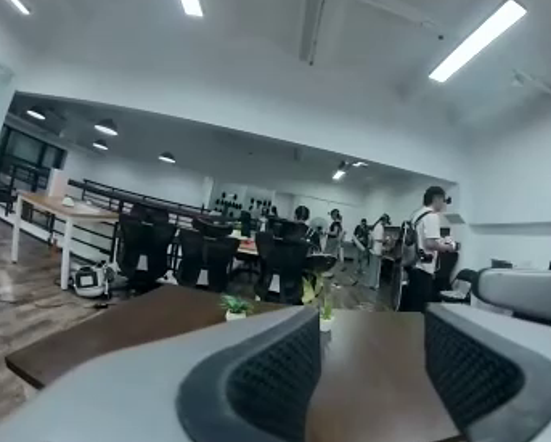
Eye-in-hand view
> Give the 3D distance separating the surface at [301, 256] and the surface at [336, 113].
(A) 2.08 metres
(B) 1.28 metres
(A)
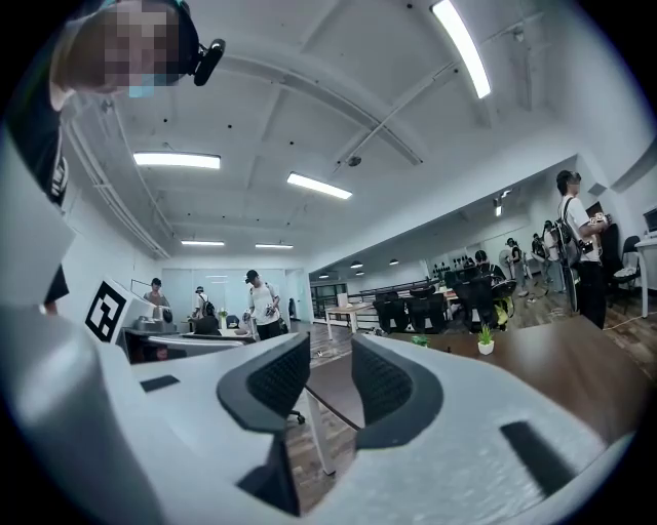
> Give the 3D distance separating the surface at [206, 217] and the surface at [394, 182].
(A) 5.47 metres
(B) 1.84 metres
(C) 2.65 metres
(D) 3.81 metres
(A)
